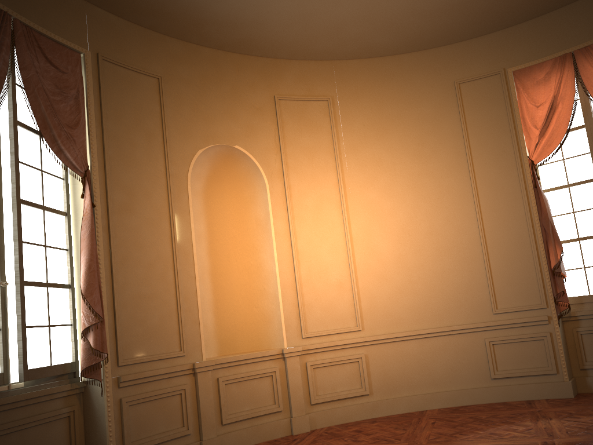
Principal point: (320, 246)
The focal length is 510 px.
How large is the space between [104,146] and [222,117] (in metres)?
1.47

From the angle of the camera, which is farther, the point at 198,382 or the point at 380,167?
the point at 380,167

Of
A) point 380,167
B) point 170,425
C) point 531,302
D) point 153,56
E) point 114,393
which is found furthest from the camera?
point 380,167

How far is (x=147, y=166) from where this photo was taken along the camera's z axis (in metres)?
4.92

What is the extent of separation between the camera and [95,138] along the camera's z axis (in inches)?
177

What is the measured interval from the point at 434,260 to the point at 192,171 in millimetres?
2926

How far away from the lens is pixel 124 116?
190 inches

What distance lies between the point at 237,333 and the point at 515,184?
3583 millimetres

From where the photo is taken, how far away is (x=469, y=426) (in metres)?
4.80

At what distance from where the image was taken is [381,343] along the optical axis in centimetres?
587

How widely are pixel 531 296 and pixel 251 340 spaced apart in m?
3.17

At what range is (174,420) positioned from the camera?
4647 mm

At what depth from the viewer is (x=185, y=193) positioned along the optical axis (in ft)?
17.0

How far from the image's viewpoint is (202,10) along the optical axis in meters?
5.03

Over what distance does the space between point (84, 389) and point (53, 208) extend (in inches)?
59.6

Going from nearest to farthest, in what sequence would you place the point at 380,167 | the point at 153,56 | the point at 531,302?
the point at 153,56, the point at 531,302, the point at 380,167

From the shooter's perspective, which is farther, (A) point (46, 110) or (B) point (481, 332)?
(B) point (481, 332)

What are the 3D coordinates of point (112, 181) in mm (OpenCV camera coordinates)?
(-1856, -575, 4578)

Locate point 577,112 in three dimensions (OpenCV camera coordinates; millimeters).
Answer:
(2913, -1517, 5812)

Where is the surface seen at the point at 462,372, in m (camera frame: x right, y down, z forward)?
(1.61, 1.44, 5.83)

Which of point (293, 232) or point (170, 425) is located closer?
point (170, 425)

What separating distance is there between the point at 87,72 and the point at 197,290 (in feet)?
7.24

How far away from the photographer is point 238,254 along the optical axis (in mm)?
5879
